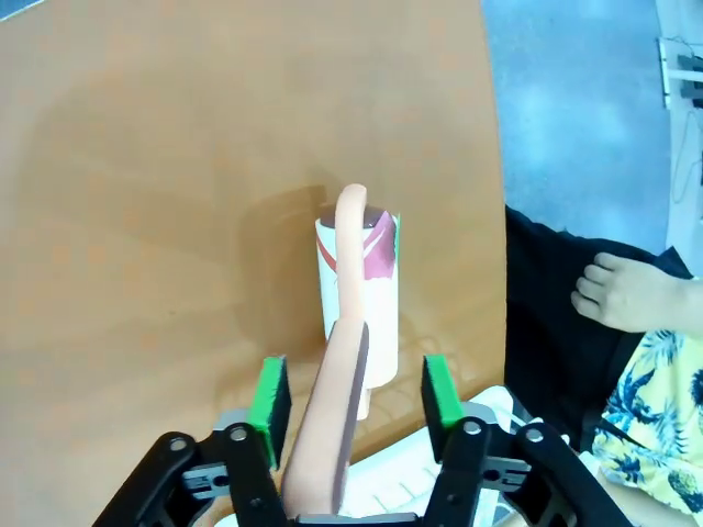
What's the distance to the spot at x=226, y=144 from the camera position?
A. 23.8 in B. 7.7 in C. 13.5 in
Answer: B
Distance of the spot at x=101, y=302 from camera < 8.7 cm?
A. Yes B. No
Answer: B
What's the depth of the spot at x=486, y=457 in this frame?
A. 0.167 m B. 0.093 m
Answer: B
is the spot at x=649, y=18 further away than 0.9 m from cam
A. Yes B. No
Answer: A
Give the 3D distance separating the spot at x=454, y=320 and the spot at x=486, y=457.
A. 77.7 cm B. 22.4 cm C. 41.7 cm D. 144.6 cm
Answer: B
